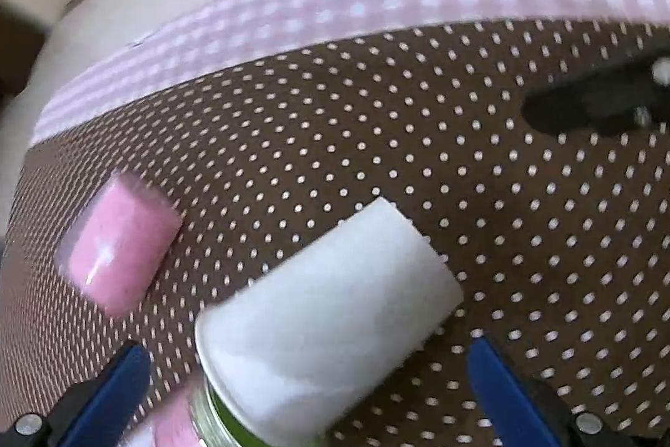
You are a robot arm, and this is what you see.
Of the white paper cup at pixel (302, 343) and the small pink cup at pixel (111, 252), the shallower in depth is the white paper cup.
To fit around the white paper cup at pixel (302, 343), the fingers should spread 0.060 m.
